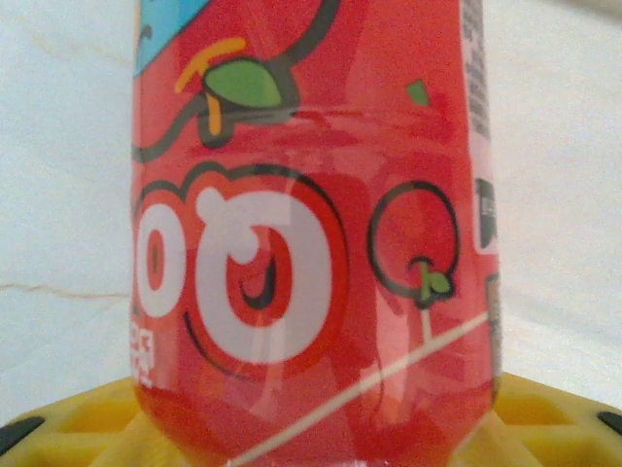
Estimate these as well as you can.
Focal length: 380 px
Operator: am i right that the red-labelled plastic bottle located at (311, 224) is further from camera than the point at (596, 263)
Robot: no
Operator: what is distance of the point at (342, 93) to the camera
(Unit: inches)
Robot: about 2.3 inches
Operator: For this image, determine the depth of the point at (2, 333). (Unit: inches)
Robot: about 5.4 inches
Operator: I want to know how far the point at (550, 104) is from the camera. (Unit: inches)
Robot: about 6.0 inches
